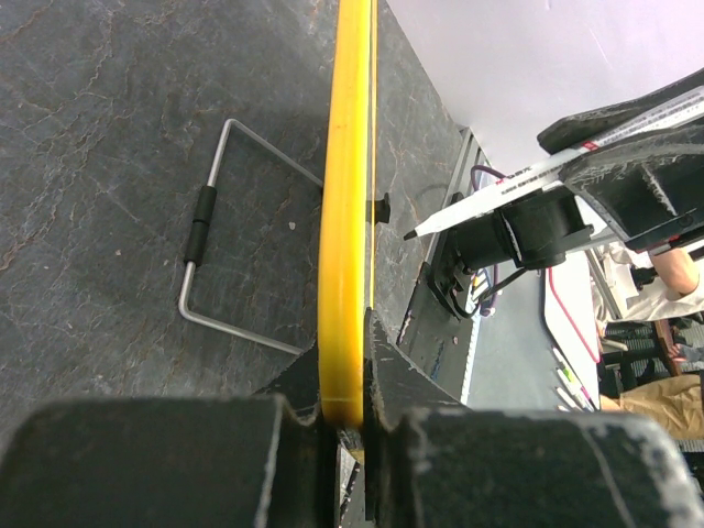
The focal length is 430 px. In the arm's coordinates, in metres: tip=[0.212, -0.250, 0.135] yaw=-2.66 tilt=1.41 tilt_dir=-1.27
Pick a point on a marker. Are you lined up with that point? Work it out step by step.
Marker: at (680, 110)
Spot straight below the gripper: (169, 378)
Gap right in the picture ≈ 0.073 m
Gap up in the picture ≈ 0.078 m
Picture right, in the arm's axes = (cos(yaw), sin(yaw)) = (cos(-2.66), sin(-2.66)) = (-0.886, -0.463)
Picture up, in the arm's axes = (-sin(yaw), cos(yaw)) = (0.463, -0.886)
Move = gap right * picture right + gap up * picture up = 0.073 * (-0.886, -0.463) + 0.078 * (0.463, -0.886) = (-0.029, -0.103) m
Goal = tip + move = (0.212, -0.250) + (-0.029, -0.103) = (0.183, -0.353) m
Distance to move = sqrt((-0.029)^2 + (-0.103)^2) = 0.107 m
Lined up (within 0.02 m)? 0.107 >= 0.02, so no
